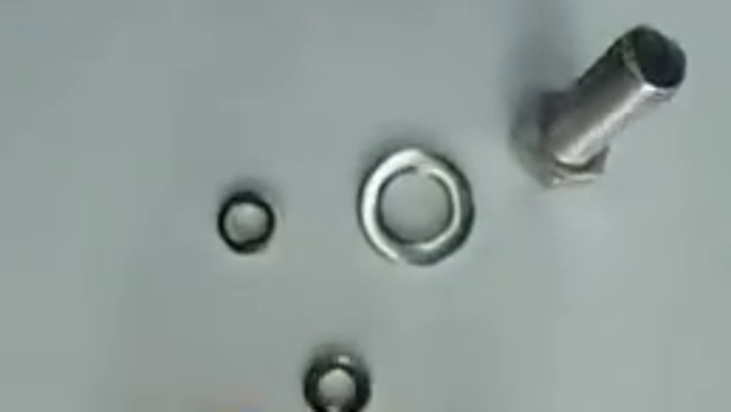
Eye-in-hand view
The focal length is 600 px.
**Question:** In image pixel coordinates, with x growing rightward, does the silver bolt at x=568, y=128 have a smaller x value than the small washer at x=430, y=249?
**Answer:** No

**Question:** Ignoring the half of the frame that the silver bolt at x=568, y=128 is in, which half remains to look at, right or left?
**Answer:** Left

